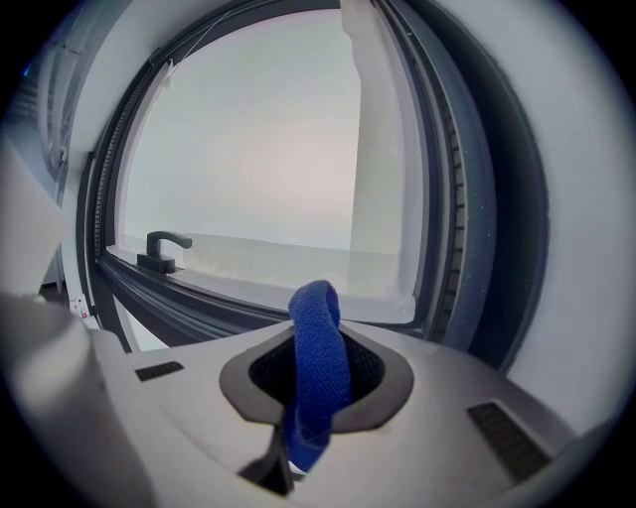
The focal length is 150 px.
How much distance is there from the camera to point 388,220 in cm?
14.6

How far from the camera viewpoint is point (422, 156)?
10.5 centimetres

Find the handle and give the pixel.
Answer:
(154,245)

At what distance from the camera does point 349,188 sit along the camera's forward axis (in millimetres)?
151

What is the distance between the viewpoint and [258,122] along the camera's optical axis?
0.523 feet

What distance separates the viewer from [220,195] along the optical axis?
0.578 ft

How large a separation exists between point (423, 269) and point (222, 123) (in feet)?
1.066

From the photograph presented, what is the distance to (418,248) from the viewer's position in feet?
0.379

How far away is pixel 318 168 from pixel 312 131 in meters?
0.051

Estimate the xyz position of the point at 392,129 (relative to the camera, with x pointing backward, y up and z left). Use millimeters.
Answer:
(-128, 131, -79)

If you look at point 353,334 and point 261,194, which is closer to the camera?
point 353,334

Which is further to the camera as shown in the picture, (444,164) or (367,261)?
(367,261)

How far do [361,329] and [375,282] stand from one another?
0.078 meters

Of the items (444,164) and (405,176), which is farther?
(405,176)

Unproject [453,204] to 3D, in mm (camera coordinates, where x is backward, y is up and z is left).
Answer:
(-80, 30, -91)

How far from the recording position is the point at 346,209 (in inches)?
6.08

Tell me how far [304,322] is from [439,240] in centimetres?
10.9

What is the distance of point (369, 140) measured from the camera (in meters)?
0.140
